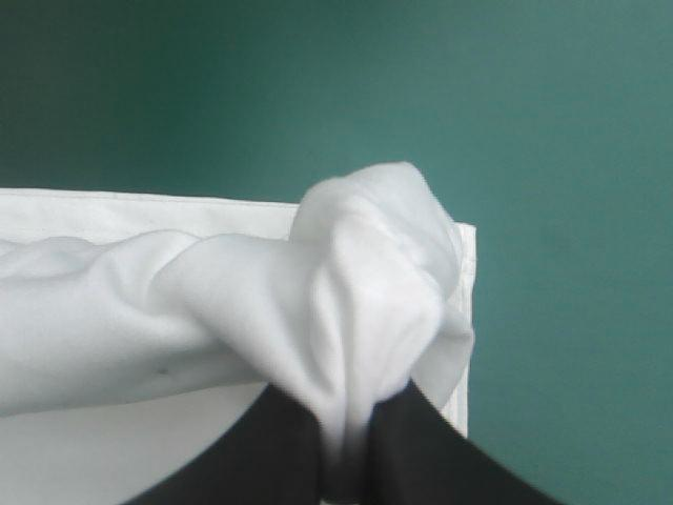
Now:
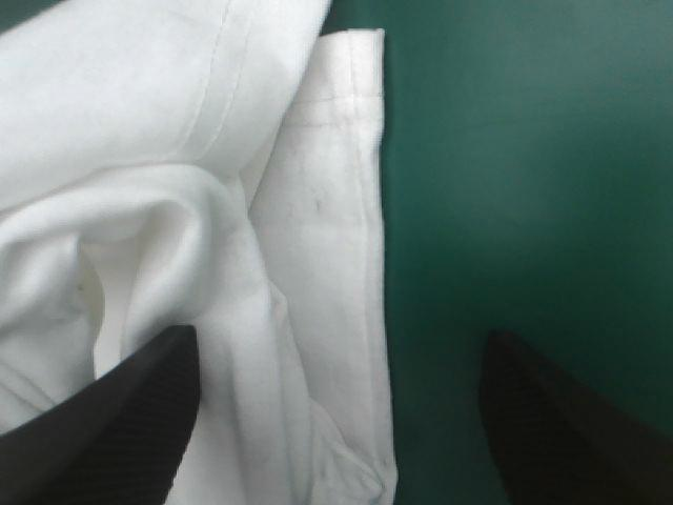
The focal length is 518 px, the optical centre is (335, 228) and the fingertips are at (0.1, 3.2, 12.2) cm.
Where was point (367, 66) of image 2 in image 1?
[471, 244]
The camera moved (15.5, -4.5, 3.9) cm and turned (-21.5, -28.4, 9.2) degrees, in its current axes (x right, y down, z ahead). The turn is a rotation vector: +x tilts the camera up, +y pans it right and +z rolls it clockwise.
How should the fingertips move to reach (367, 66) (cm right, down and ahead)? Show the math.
Same point in image 1: (471, 244)
Lens distortion: small
With the camera's turn undone = (471, 244) rotated by (21.5, 28.4, -9.2) degrees = (834, -53)
Disparity in x = 834 - 367 = 467 px
Pixels from centre = 834 - 335 = 499 px
Depth = (focal length * move right - pixels from centre * move ahead) / disparity = (518 * 15.5 - 499 * 3.9) / 467 = (8029 - 1946.1) / 467 = 6082.9 / 467 = 13.0 cm
Right of the camera = (x - centre x) * depth / focal length = (367 - 335) * 13.0 / 518 = 0.8 cm
Down from the camera = (y - centre y) * depth / focal length = (66 - 228) * 13.0 / 518 = -4.1 cm
Offset = (right, down, depth) - fingertips = (0.8, -4.1, 13.0) - (0.1, 3.2, 12.2) = (0.7, -7.3, 0.8) cm
Is that point where the fingertips would close? no
